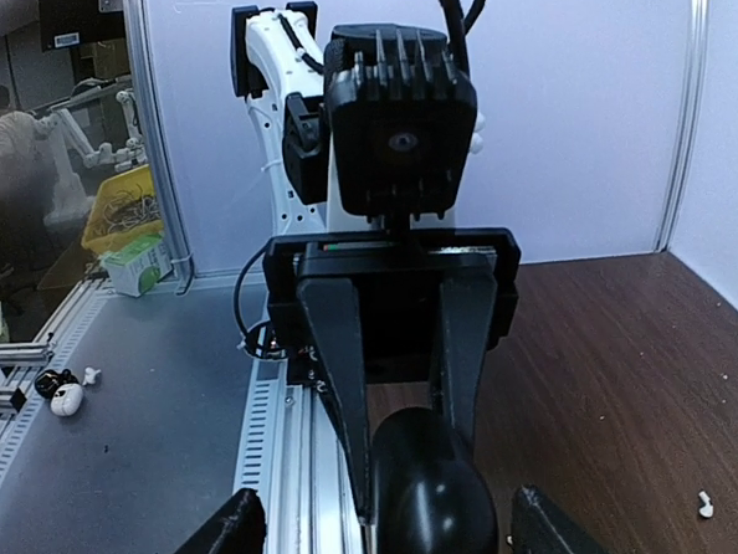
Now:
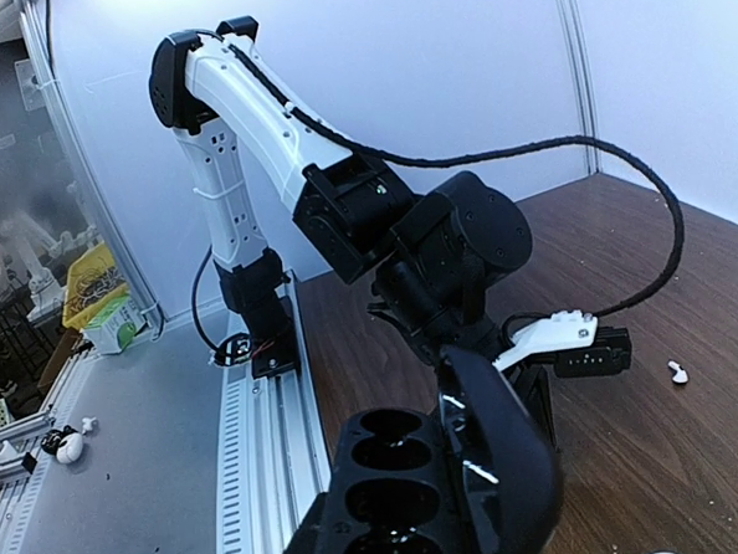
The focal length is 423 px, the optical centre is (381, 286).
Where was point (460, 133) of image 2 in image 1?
[554, 172]
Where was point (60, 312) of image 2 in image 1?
[80, 226]
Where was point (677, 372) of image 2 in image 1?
[705, 504]
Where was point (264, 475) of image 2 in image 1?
[287, 504]
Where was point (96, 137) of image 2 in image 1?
[170, 62]
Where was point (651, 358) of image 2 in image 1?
[685, 483]
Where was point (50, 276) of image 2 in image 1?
[78, 183]
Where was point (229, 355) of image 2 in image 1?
[260, 347]
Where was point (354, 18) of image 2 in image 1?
[488, 20]
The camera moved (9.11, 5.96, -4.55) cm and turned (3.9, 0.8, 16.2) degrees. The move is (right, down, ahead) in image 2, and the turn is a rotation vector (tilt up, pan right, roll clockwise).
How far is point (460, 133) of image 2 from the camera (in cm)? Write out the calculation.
Same point in image 1: (554, 172)
Lens distortion: too large to triangulate
Depth ≈ 78.7 cm
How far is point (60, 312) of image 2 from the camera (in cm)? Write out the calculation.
Same point in image 1: (80, 226)
Lens distortion: too large to triangulate
Depth ≈ 103.8 cm
